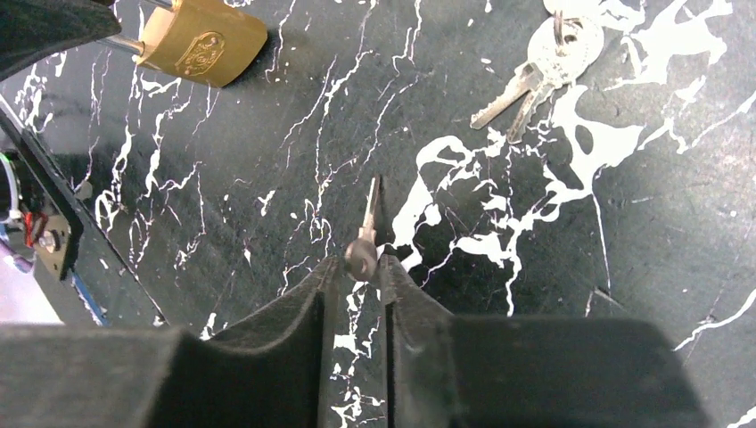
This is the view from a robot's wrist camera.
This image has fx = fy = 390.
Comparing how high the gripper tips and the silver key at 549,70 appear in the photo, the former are lower.
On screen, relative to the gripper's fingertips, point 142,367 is lower.
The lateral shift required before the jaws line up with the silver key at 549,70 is 6.4cm to the right.
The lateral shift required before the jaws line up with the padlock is 6.8cm to the left.
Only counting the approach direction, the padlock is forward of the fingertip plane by 8.2cm.
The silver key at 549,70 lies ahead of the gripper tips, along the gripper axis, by 3.4cm.
